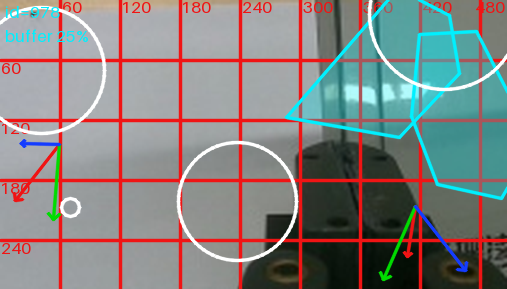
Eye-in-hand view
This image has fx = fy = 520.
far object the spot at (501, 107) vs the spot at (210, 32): The spot at (210, 32).
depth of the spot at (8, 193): 16.4 cm.
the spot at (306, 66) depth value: 20.2 cm.
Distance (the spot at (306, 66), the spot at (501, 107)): 7.3 cm.
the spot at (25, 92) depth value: 18.1 cm.
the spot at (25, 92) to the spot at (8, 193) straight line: 3.6 cm.
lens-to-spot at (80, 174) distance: 16.9 cm.
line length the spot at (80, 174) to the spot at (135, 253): 3.2 cm.
